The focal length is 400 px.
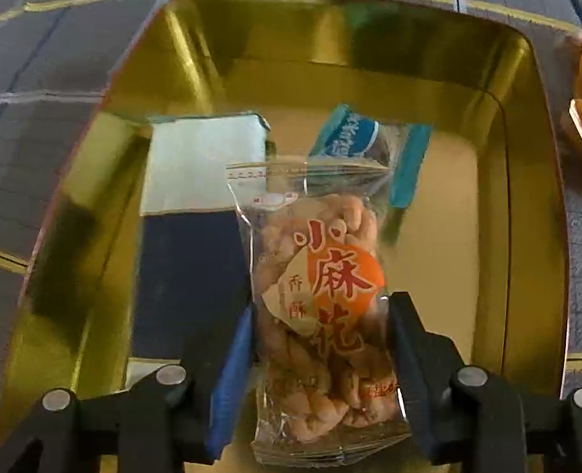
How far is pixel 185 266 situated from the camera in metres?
0.150

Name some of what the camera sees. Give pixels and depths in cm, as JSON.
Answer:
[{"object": "twist bag", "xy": [320, 298], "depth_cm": 10.6}]

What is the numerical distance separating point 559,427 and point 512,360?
0.075 m

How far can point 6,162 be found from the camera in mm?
204

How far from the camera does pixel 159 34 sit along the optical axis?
165mm

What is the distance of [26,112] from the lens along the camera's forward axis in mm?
217

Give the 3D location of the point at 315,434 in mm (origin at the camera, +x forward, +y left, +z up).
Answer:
(103, -6, -56)

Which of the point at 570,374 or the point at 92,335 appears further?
the point at 92,335

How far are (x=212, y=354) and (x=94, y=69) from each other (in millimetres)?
220

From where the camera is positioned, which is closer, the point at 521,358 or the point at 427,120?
the point at 521,358

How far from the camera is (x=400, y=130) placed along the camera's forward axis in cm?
15.4

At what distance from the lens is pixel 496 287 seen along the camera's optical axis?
150 millimetres

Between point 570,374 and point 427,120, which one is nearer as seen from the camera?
point 570,374

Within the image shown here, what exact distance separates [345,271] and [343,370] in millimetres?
28

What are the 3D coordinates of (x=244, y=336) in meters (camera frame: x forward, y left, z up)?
(0.099, 0.012, -0.026)

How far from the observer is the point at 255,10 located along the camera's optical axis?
0.168 meters

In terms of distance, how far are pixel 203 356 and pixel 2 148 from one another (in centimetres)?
22.7

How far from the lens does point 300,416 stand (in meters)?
0.104
